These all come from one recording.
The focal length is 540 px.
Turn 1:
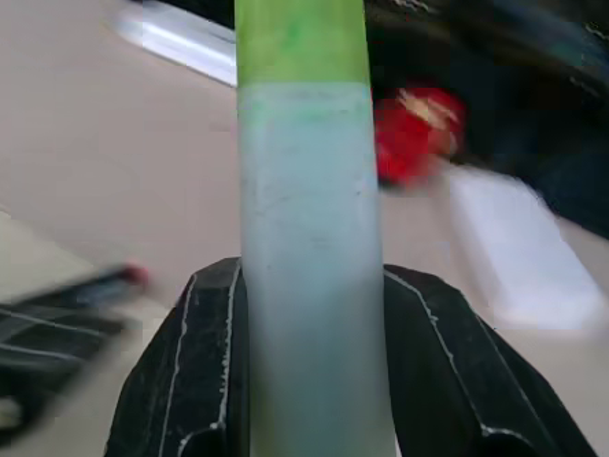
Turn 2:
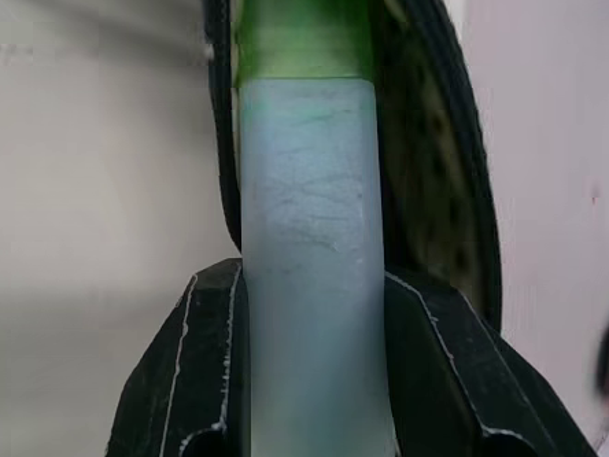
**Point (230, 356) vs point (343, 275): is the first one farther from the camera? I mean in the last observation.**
No.

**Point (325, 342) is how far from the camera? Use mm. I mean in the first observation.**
87 mm.

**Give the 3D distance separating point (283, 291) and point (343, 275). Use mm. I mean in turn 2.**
10 mm.

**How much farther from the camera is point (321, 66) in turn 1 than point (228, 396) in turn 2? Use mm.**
31 mm.

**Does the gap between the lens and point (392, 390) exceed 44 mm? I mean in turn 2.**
Yes.

